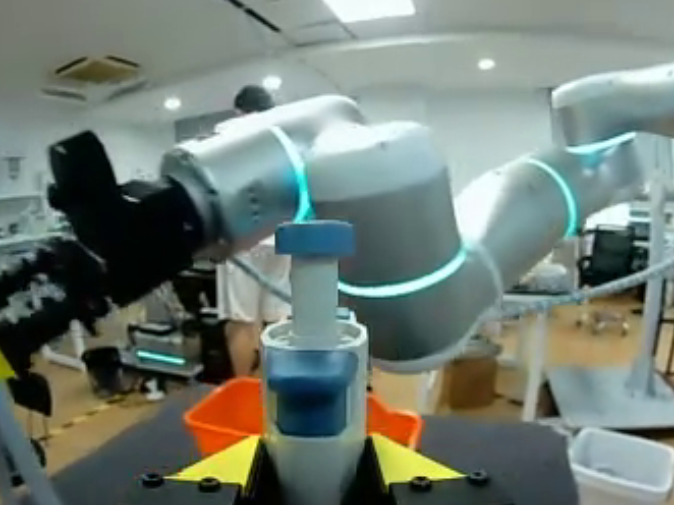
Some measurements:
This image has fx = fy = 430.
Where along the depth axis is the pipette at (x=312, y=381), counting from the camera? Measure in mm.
88 millimetres

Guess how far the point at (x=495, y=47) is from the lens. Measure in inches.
137.3 inches

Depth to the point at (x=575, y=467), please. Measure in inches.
45.1 inches

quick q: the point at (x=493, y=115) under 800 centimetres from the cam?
yes

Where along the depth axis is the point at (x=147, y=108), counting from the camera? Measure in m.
5.125 metres

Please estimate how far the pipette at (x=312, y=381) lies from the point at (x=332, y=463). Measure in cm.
2.3 centimetres

